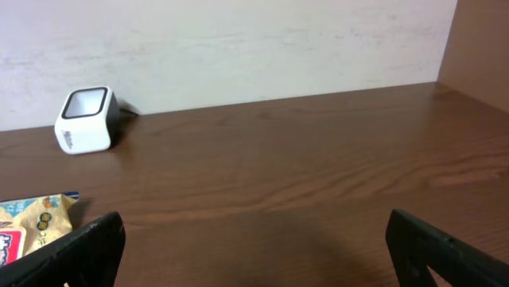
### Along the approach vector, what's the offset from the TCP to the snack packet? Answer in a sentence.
The snack packet is 0.144 meters ahead.

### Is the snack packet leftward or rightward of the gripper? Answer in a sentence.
I'm going with left.

